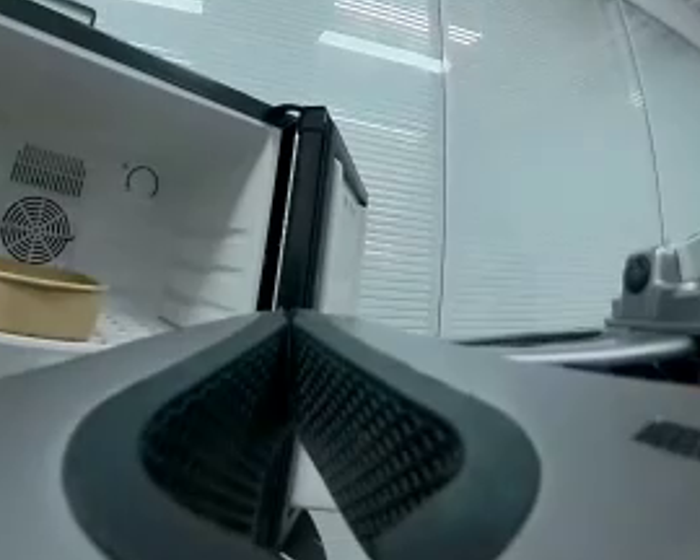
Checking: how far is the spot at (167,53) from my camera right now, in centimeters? 75.6 cm
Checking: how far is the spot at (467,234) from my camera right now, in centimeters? 107.7 cm
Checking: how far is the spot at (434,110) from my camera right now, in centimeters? 102.8 cm
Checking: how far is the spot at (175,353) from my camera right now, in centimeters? 8.8 cm
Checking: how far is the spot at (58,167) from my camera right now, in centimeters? 38.3 cm
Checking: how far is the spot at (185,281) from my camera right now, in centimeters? 46.3 cm
